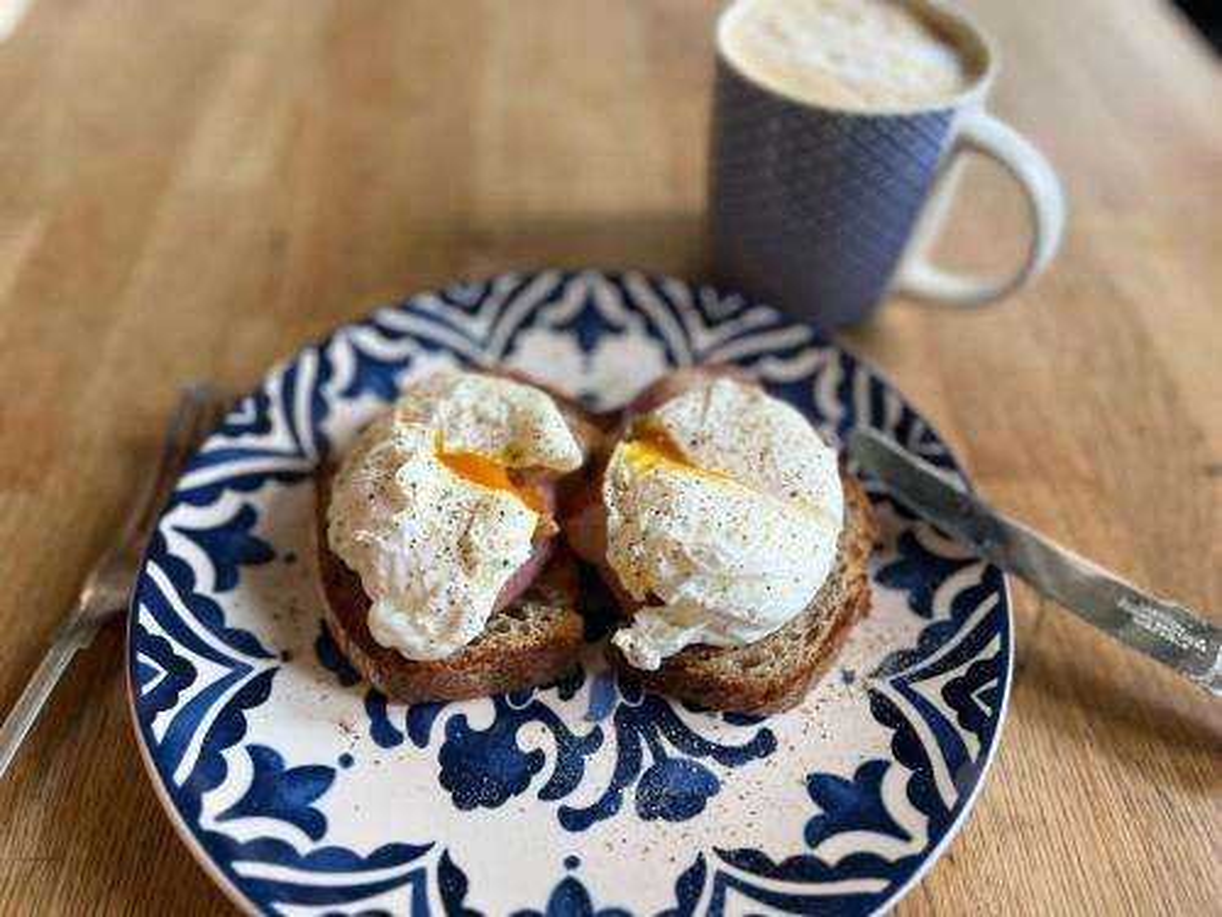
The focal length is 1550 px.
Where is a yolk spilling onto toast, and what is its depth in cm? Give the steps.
Pixel: (487, 475)
Opposite edges: (436, 446), (546, 507)
Size in pixels = √((546 − 436)² + (507 − 446)²) = 126 px
True size ≈ 3.4 cm
Distance = focal length × true size ÷ size in pixels = 1550 × 3.4 ÷ 126 = 41.8 cm
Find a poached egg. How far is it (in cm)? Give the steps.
Pixel: (446, 504)
Opposite edges: (382, 644), (504, 380)
Size in pixels = √((504 − 382)² + (644 − 380)²) = 291 px
True size ≈ 7.7 cm
Distance = focal length × true size ÷ size in pixels = 1550 × 7.7 ÷ 291 = 41.0 cm
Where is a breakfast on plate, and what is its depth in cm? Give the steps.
Pixel: (609, 500)
Opposite edges: (316, 534), (868, 544)
Size in pixels = √((868 − 316)² + (544 − 534)²) = 552 px
True size ≈ 14.7 cm
Distance = focal length × true size ÷ size in pixels = 1550 × 14.7 ÷ 552 = 41.3 cm
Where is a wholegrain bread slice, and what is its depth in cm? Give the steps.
Pixel: (783, 649)
Opposite edges: (692, 703), (876, 539)
Size in pixels = √((876 − 692)² + (703 − 539)²) = 246 px
True size ≈ 6.5 cm
Distance = focal length × true size ÷ size in pixels = 1550 × 6.5 ÷ 246 = 41.0 cm
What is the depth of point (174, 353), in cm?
51.8
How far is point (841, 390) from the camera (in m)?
0.486
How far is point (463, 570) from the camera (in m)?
0.399
